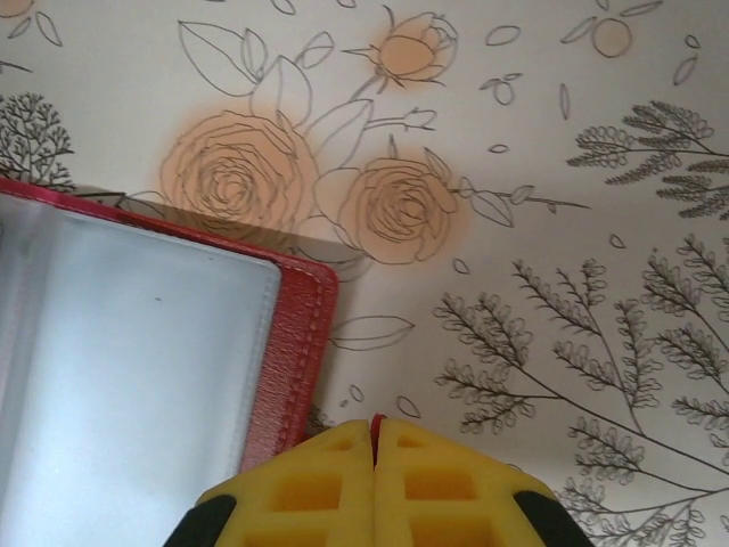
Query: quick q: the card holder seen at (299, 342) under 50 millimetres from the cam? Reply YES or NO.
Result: NO
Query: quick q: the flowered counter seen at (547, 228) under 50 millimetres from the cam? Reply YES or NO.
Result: NO
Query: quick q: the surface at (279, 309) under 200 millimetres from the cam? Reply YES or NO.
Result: YES
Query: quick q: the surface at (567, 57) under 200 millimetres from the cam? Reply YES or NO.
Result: YES
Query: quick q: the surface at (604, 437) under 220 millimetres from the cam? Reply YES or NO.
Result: YES
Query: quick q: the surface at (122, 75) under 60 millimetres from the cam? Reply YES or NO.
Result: NO
